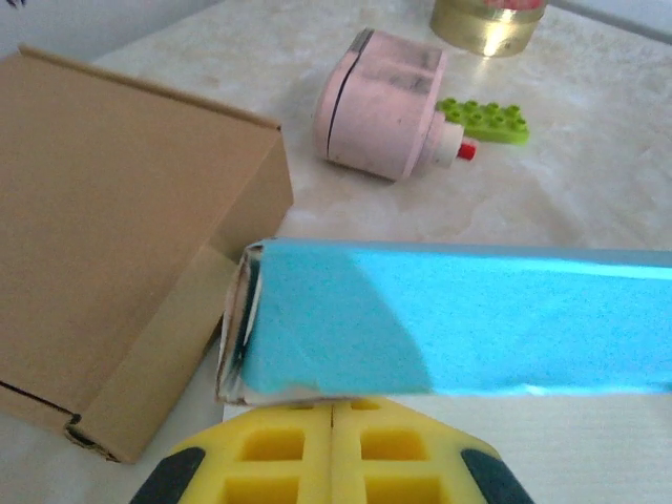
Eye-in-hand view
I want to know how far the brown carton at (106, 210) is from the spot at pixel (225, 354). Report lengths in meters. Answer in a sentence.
They're about 0.115 metres apart.
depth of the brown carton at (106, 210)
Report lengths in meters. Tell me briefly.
0.158 metres or so.
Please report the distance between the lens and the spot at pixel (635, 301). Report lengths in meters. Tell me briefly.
Roughly 0.075 metres.
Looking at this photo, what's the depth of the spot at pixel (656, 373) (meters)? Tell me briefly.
Roughly 0.074 metres from the viewpoint.
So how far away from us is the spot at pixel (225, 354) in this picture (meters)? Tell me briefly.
Somewhere near 0.072 metres.
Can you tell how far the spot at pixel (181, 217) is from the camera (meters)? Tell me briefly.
0.161 metres, roughly.
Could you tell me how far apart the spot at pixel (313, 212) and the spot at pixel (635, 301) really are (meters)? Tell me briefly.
Looks like 0.179 metres.
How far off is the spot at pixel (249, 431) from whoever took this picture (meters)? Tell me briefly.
Roughly 0.070 metres from the viewpoint.
